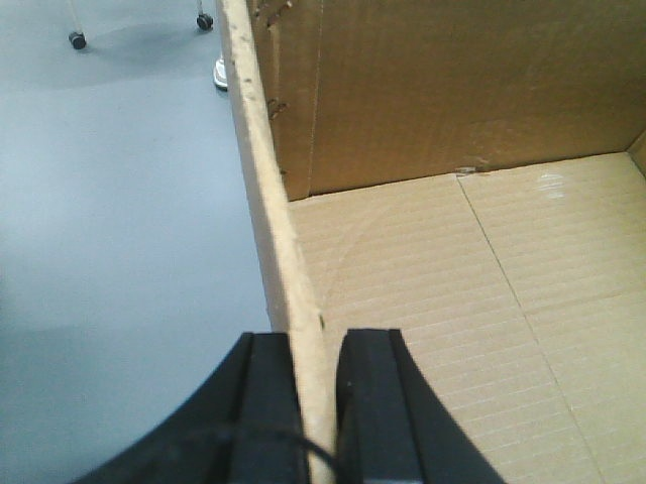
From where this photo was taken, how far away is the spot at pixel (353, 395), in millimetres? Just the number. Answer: 88
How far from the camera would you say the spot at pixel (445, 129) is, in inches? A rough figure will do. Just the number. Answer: 13
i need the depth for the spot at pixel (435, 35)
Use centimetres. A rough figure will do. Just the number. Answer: 26
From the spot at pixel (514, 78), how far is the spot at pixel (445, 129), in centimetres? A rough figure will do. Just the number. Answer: 5
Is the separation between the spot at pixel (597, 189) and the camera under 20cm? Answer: no
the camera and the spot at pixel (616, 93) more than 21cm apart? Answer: yes
